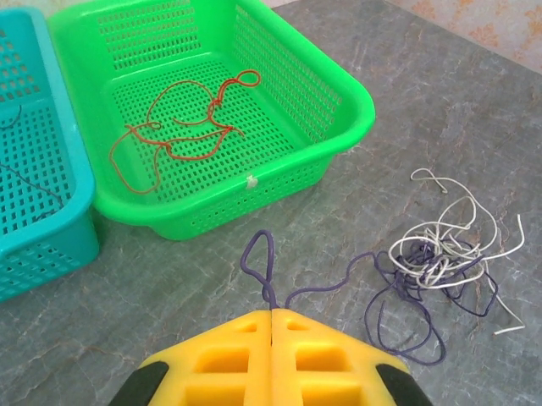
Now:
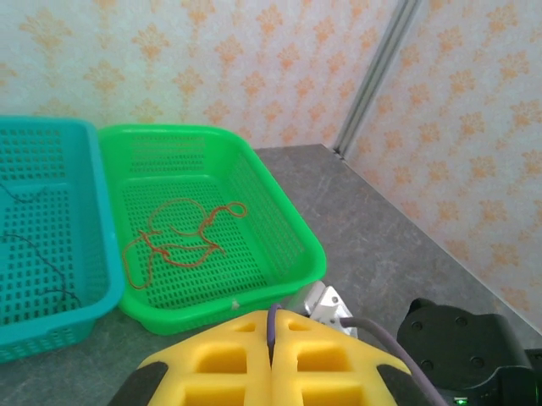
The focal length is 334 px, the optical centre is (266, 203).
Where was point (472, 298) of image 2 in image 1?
out of view
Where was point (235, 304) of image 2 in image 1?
[252, 180]
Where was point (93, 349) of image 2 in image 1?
[108, 269]
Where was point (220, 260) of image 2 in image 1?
[240, 143]
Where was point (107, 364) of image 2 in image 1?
[127, 282]
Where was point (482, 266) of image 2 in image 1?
out of view
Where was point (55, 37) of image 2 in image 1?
out of view
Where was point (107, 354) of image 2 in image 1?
[124, 272]
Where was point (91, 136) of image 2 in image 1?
[36, 23]
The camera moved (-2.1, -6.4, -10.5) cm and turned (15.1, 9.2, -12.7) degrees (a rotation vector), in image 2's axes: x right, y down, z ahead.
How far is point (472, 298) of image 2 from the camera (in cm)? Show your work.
Same point in image 1: out of view, so can't triangulate
Depth by eye ≈ 60.7 cm
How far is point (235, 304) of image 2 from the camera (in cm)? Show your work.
Same point in image 1: (252, 180)
Lens distortion: small
Corrected for the turn = (252, 180) rotated by (-15.1, -9.2, 12.7) degrees = (193, 260)
Parallax in y = 260 - 304 = -44 px
Pixels from centre = 260 - 203 = 57 px
Depth = (focal length × move down - pixels from centre × move ahead) / parallax = (334 × (-6.4) - 57 × (-10.5)) / (-44) = (-2137.6 - (-598.5)) / (-44) = -1539.1 / (-44) = 35.0 cm
